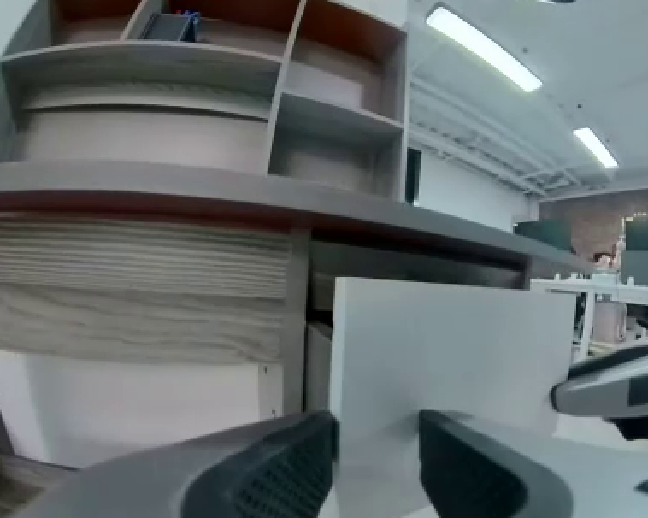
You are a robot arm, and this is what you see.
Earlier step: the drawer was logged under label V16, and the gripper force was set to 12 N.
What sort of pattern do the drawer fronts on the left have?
Grey wood grain
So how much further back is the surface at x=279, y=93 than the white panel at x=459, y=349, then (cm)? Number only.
34.0
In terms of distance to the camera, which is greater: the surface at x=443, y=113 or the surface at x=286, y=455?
surface at x=443, y=113
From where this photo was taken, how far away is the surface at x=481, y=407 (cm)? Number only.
10.5
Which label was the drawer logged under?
V16
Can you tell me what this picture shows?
A gripper's fingers are in front of a white panel on a grey wooden unit with drawers and open shelves, in a bright room with ceiling lights.
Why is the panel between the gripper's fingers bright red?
It isn't red; it's white.
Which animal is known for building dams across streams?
The beaver
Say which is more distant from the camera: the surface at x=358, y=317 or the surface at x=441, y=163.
surface at x=441, y=163
